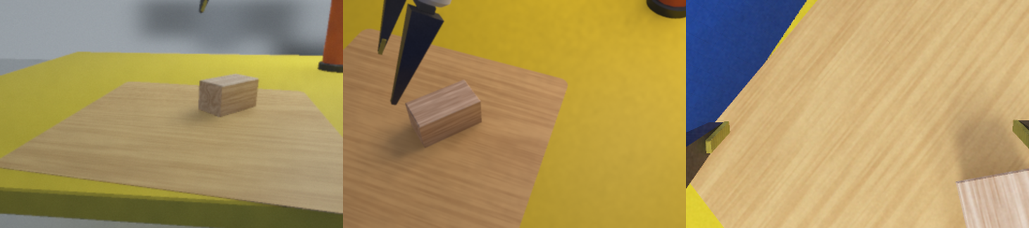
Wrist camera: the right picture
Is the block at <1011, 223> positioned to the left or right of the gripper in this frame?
right
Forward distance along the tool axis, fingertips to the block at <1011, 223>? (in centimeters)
6.2
